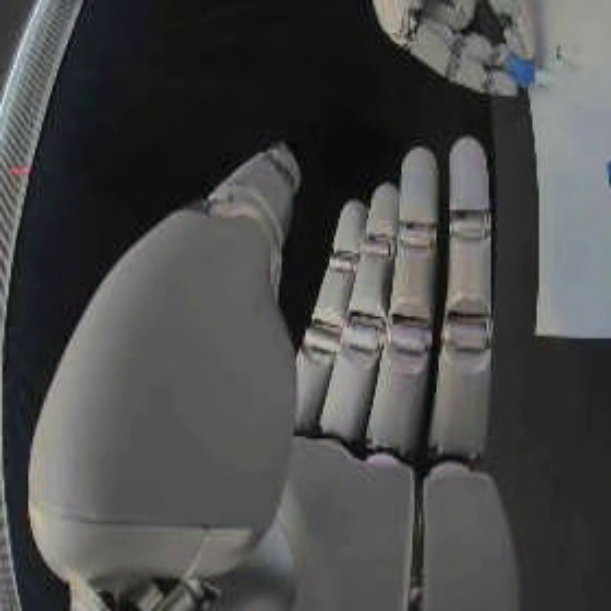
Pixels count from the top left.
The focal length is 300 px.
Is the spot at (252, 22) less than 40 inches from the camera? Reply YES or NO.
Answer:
YES
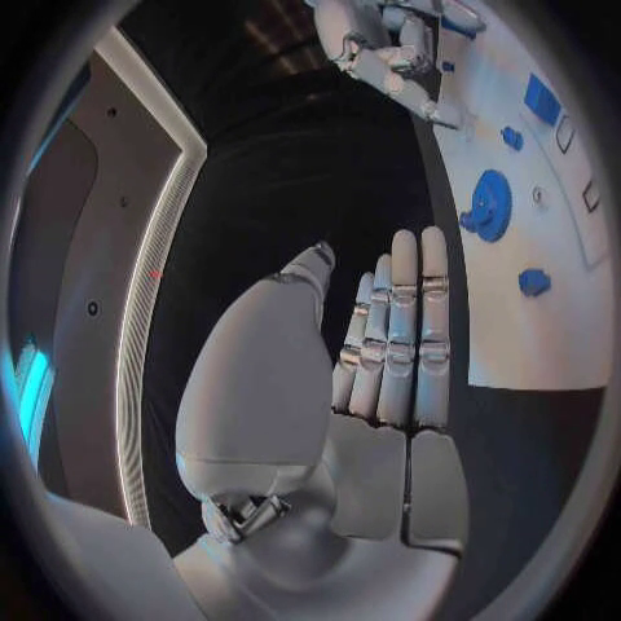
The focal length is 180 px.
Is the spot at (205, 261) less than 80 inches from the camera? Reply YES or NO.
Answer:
YES
